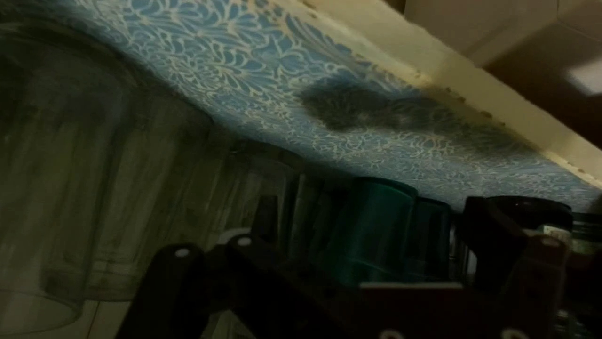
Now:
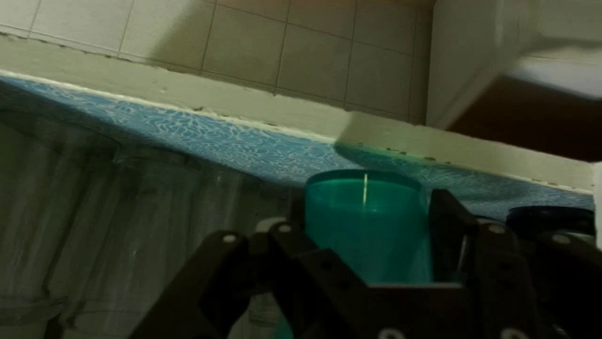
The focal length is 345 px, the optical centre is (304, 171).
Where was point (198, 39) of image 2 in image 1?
out of view
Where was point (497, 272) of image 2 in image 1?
on the gripper
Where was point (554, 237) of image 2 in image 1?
on the gripper
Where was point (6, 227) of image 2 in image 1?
out of view
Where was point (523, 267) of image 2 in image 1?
on the gripper
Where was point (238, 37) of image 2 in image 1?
out of view
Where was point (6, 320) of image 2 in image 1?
out of view
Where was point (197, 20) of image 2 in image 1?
out of view
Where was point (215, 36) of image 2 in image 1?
out of view
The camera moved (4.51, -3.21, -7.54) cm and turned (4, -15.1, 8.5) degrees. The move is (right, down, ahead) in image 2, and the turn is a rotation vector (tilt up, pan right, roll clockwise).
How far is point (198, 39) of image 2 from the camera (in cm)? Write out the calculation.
Match in image 1: out of view, so can't triangulate
Estimated depth ≈ 55.2 cm
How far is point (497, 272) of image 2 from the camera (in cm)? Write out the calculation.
Match in image 1: it moves with the camera, so can't triangulate
Estimated depth ≈ 9.3 cm
